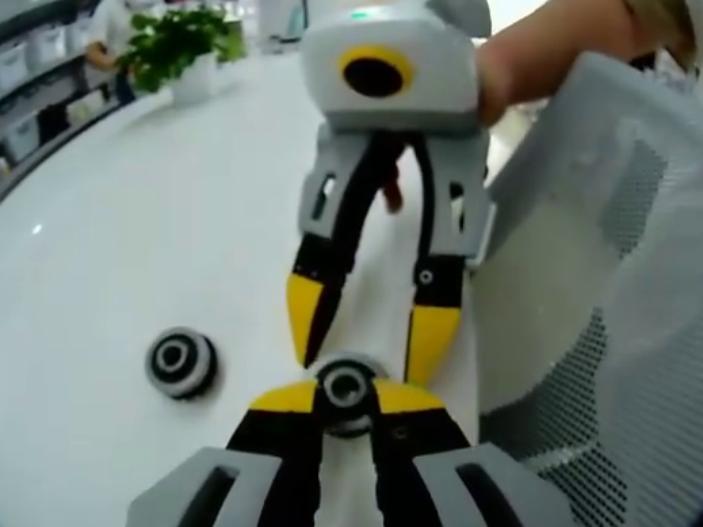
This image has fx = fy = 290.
> Find the distance between the surface at (x=476, y=69) and the camera. (Unit: metres) Reply in plain English.
Roughly 0.092 m.
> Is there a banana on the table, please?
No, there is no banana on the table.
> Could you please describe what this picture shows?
Two grippers with yellow-tipped jaws meet around a small round black-and-silver part on a white table, with a similar part to the left, a grey mesh basket to the right, and a green plant in the background.
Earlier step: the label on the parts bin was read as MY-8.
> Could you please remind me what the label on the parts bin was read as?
MY-8
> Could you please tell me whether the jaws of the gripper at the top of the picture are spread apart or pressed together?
The jaws of the upper gripper are spread apart.
